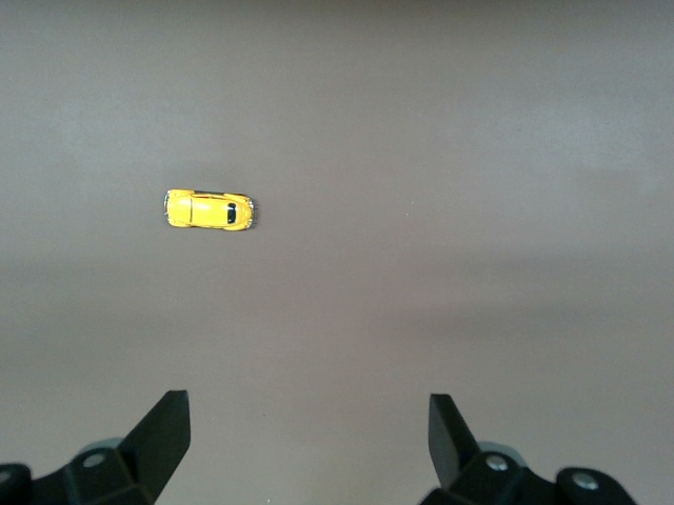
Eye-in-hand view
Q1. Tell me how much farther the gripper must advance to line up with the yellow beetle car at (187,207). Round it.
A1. ~14 in

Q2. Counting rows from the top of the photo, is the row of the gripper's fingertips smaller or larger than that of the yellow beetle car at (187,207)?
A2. Larger

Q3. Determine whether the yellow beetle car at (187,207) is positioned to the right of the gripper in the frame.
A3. No

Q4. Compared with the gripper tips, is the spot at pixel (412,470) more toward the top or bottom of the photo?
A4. Bottom

